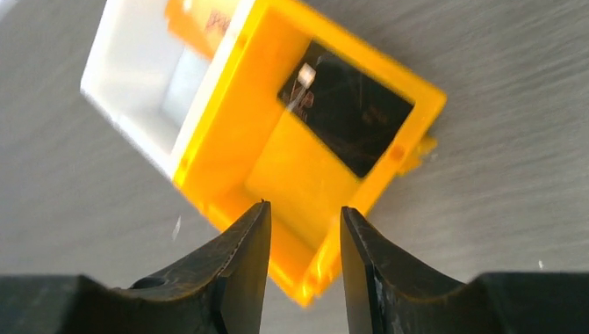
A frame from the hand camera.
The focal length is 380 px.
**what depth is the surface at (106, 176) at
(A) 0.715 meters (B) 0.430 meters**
B

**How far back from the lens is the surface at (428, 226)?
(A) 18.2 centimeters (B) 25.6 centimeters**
B

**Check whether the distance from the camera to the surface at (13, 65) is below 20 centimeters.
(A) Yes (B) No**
B

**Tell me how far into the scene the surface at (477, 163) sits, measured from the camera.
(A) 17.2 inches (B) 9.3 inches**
B

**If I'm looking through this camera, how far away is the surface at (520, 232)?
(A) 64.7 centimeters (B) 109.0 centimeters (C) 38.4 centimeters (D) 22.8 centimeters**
D

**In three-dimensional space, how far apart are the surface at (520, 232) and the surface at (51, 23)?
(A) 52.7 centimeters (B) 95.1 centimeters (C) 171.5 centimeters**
A

